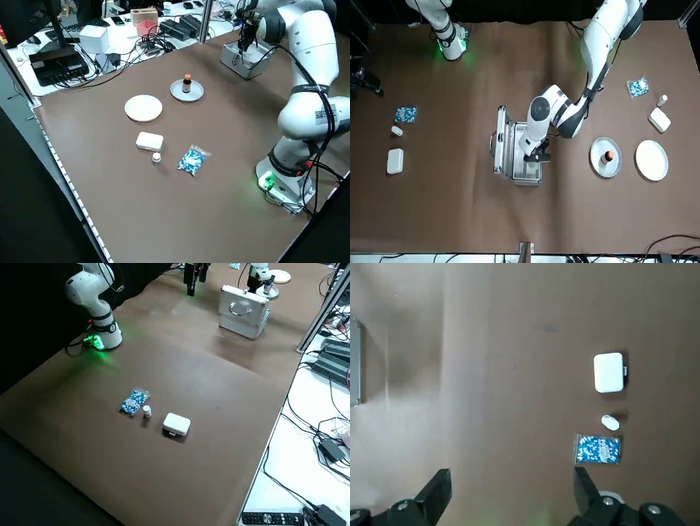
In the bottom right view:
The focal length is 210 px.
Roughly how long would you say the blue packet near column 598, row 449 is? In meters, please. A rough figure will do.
0.14 m
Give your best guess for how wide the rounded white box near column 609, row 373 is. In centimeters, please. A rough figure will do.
8 cm
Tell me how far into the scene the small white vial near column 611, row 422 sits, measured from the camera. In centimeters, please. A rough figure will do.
60 cm
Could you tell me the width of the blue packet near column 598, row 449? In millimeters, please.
86 mm
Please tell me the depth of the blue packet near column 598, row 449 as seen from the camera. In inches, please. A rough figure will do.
25 in
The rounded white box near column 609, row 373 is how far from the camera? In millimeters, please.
590 mm
